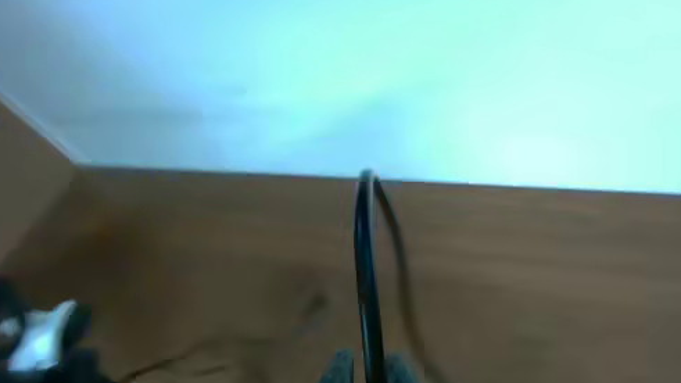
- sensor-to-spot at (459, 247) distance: 0.552 m.
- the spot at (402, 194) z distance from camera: 0.640 m.
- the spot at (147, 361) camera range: 0.610 m.
